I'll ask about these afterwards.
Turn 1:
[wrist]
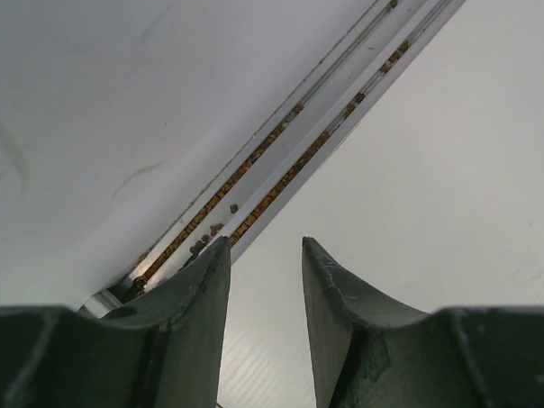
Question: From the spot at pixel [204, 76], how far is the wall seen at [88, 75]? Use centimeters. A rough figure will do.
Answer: approximately 7 cm

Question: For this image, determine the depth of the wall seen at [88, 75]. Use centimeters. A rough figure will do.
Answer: approximately 10 cm

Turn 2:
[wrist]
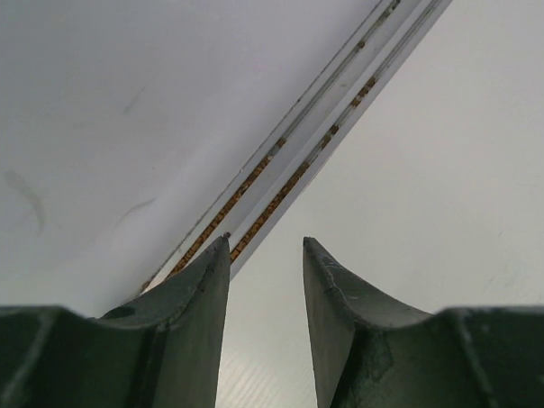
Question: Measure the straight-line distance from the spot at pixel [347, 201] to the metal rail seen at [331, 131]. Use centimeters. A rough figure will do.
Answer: approximately 8 cm

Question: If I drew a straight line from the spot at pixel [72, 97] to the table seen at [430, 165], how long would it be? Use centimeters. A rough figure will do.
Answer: approximately 33 cm

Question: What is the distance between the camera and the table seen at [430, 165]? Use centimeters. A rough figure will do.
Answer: approximately 35 cm

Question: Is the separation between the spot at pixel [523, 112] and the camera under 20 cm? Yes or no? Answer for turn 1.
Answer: no

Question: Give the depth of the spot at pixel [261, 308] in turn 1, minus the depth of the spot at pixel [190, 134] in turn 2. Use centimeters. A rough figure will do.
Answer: 9 cm

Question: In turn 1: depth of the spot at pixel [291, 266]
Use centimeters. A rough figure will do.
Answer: approximately 31 cm

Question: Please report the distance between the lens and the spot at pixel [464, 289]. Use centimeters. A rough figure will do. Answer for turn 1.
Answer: approximately 31 cm

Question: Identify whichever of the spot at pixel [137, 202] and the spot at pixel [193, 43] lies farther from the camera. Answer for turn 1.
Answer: the spot at pixel [137, 202]

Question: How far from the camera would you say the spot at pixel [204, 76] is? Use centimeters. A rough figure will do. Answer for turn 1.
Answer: approximately 17 cm

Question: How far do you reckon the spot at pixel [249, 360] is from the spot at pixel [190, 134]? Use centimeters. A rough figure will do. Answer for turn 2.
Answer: approximately 22 cm

